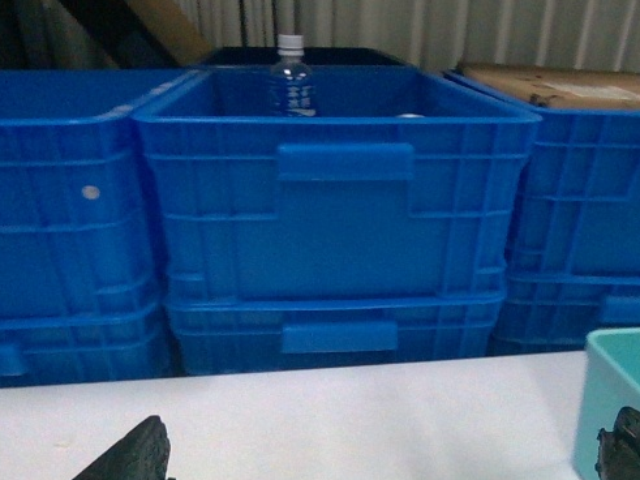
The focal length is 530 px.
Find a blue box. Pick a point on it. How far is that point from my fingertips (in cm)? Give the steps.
Where the fingertips would meet: at (391, 436), depth ~ 10.0 cm
Blue box: at (632, 193), depth ~ 48.9 cm
Forward = object depth - fingertip depth = 48.9 - 10.0 = 38.9 cm
Right of the fingertips ~ 25.8 cm
Down from the fingertips ~ -13.8 cm
Total distance = sqrt(forward**2 + right**2 + down**2) = sqrt(38.9**2 + 25.8**2 + (-13.8)**2) = 48.7 cm
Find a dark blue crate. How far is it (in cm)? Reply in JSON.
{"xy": [550, 312], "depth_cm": 54.6}
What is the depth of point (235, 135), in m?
0.395
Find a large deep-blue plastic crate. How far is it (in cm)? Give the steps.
Location: (353, 201)
Edges: (157, 186), (516, 181)
Size in pixels = sqrt((516 - 157)**2 + (186 - 181)**2) = 359 px
Physical size ~ 29.4 cm
Distance from the camera = focal length * physical size / size in pixels = 530 * 29.4 / 359 = 43.4 cm
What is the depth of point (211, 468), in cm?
37.6
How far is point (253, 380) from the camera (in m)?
0.462
